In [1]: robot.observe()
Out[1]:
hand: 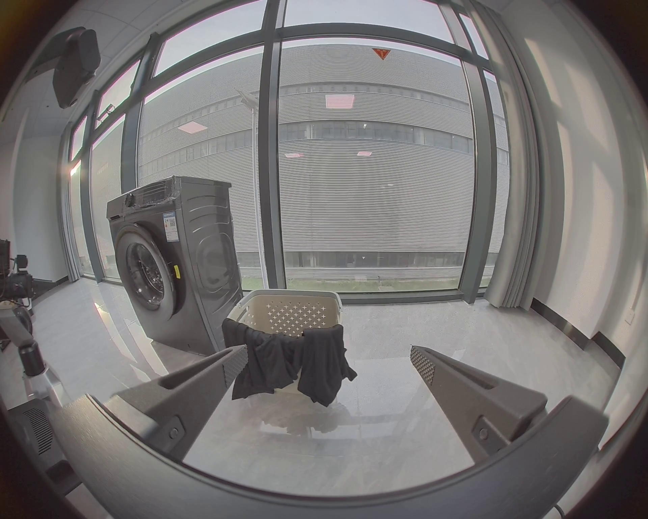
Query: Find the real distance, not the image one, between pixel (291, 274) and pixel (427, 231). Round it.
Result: about 1.03 metres
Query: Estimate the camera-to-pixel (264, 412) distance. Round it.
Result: about 0.50 metres
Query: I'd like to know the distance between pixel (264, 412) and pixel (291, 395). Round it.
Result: about 0.13 metres
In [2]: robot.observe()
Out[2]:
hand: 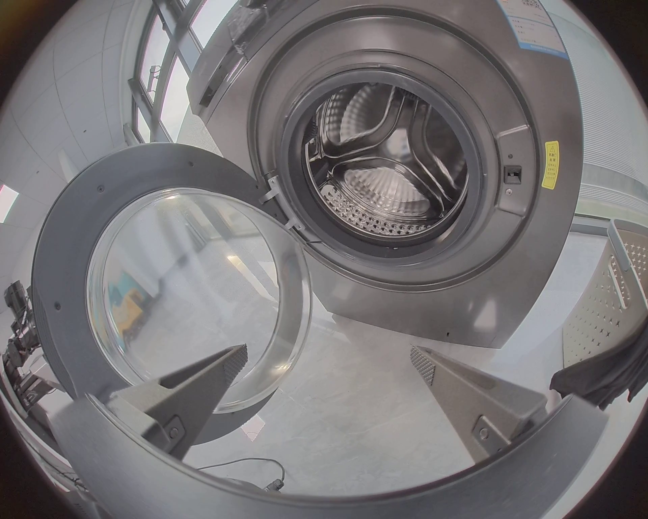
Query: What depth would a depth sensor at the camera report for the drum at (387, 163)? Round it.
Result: about 0.45 metres
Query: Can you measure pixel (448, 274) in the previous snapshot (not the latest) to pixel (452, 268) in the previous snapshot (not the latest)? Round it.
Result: about 0.06 metres
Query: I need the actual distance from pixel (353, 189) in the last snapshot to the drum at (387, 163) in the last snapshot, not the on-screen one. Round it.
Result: about 0.15 metres
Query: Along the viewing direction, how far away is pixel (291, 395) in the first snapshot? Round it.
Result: about 0.58 metres
